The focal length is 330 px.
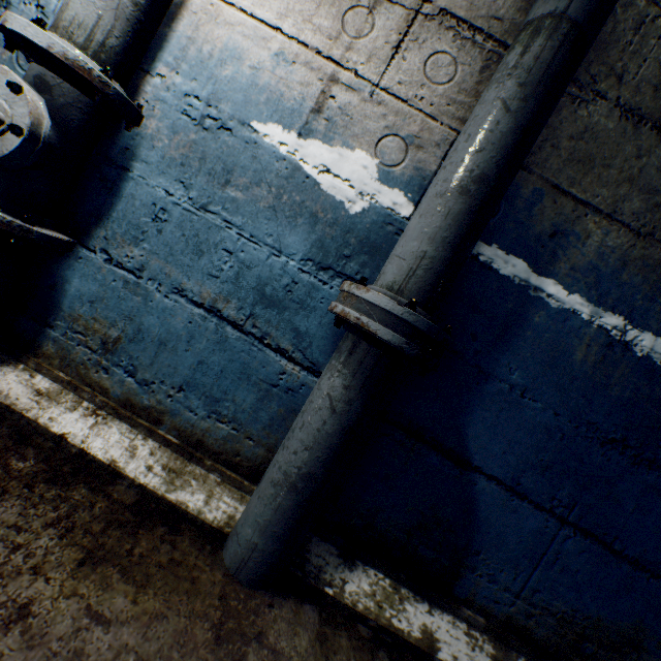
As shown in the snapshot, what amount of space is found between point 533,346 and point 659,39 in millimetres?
1102

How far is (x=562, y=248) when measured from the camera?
1.14 meters

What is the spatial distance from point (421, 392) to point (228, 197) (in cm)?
97

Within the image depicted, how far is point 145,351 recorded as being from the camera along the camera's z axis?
46.7 inches

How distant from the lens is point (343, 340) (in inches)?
41.3

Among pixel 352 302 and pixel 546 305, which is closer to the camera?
pixel 352 302

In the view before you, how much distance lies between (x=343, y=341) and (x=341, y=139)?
707 mm

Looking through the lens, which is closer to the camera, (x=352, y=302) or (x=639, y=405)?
(x=352, y=302)

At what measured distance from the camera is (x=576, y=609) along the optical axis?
1159 millimetres

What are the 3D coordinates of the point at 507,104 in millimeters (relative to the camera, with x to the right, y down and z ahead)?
(507, -646, 947)

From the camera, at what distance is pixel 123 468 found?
1105 mm

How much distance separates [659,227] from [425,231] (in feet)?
2.82

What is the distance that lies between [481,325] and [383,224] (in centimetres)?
49

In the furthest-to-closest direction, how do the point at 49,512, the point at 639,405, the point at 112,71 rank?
the point at 639,405 → the point at 112,71 → the point at 49,512

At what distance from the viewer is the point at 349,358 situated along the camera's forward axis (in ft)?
3.25

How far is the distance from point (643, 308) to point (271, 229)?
1.31m

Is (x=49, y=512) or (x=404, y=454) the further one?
(x=404, y=454)

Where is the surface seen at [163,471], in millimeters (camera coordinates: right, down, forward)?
(-571, 483, 1132)

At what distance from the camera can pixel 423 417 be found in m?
1.16

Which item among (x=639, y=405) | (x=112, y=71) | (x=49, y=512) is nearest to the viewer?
(x=49, y=512)

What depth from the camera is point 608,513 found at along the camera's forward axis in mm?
1149

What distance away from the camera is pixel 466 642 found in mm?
1122

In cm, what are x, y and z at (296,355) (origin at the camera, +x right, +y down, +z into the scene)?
(-12, 9, 117)
